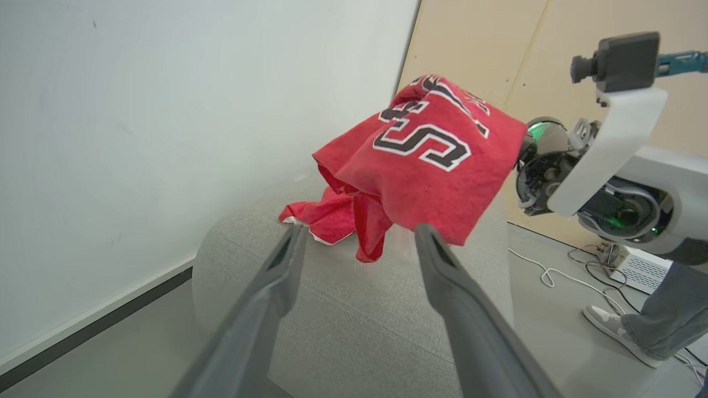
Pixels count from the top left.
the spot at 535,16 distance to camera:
1172 mm.
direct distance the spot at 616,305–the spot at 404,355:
1192 mm.
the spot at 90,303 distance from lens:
530 mm.
